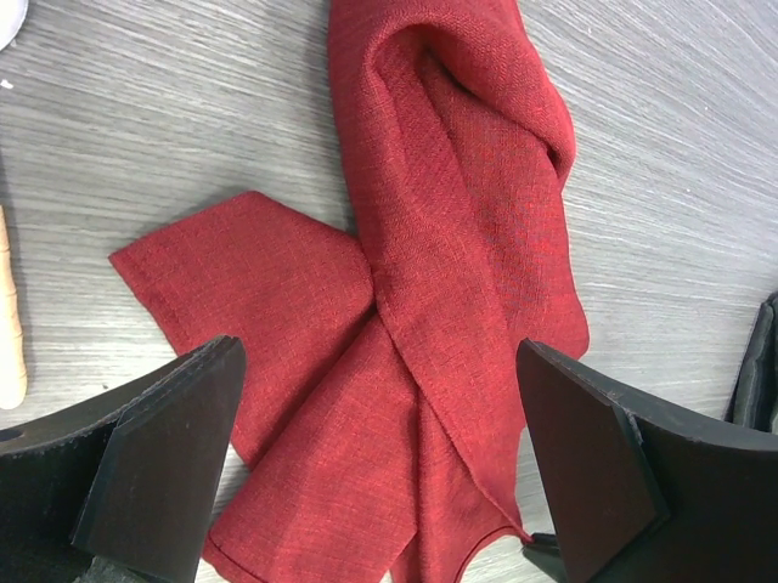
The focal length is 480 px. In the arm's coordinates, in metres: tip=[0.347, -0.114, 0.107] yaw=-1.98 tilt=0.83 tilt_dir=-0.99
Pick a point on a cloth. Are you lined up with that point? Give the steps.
Cloth: pixel (379, 425)
Going straight down, the gripper lands at: (280, 297)
Gap right in the image ≈ 0.047 m
Gap up in the image ≈ -0.073 m
Image right, in the arm's axes = (cos(yaw), sin(yaw)) = (cos(-1.98), sin(-1.98)) = (-0.398, -0.917)
Image up, in the arm's axes = (-sin(yaw), cos(yaw)) = (0.917, -0.398)
Move = gap right * image right + gap up * image up = 0.047 * (-0.398, -0.917) + (-0.073) * (0.917, -0.398) = (-0.086, -0.014) m
Target = tip + move = (0.347, -0.114) + (-0.086, -0.014) = (0.261, -0.128) m
Length of the move = sqrt((-0.086)^2 + (-0.014)^2) = 0.087 m
Lined up (within 0.02 m)? 0.087 >= 0.02, so no
